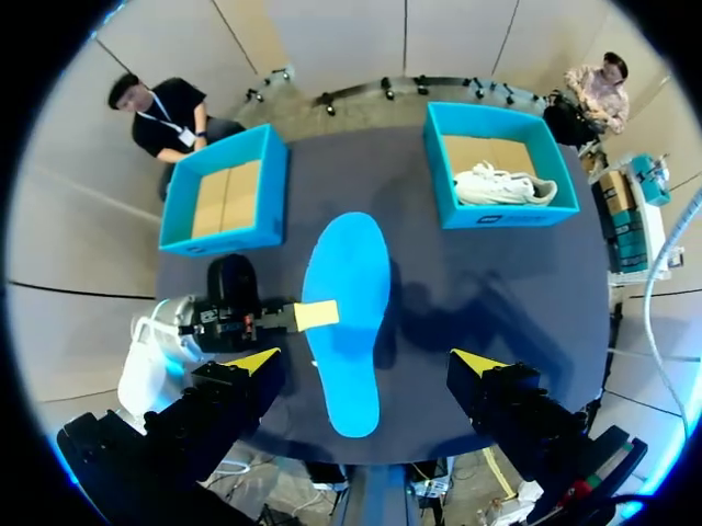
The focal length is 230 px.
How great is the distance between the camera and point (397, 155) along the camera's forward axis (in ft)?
1.911

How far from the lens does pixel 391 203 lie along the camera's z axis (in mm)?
567

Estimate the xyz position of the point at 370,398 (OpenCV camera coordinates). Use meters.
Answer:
(0.004, 0.137, 0.219)

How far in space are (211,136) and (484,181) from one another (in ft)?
4.725

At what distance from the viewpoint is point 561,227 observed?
51.9cm

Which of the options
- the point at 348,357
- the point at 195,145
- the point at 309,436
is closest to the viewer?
the point at 348,357

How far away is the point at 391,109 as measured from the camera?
1468 millimetres

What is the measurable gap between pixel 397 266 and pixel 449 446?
0.532m

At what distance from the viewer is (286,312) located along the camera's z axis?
0.207m

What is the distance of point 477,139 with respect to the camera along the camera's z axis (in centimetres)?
56.3

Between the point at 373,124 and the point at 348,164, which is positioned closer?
the point at 348,164

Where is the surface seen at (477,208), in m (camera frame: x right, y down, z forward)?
(0.218, -0.120, 0.407)

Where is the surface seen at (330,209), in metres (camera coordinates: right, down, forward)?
(-0.093, -0.154, 0.578)

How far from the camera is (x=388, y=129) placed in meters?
0.595

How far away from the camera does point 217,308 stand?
0.689 feet

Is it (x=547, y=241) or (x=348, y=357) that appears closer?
(x=348, y=357)

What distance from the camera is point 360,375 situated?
21.8cm

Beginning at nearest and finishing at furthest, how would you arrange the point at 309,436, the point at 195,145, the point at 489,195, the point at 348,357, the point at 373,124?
the point at 348,357, the point at 489,195, the point at 309,436, the point at 195,145, the point at 373,124

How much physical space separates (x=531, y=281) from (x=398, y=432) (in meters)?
0.539

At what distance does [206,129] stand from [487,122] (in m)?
1.457

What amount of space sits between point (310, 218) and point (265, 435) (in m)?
0.657

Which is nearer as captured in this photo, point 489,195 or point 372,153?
point 489,195

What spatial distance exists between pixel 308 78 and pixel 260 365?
1.918m
